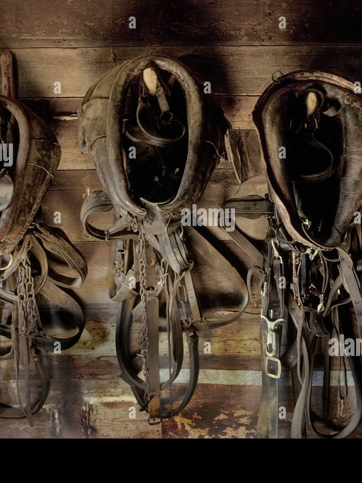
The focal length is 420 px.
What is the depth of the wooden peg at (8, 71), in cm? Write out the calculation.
Opposite edges: (5, 49), (9, 98)
Real size: about 19.8 cm
Size in pixels = sqrt((9 - 5)^2 + (98 - 49)^2) = 49 px
Depth = focal length * real size / size in pixels = 420 * 19.8 / 49 = 169.7 cm
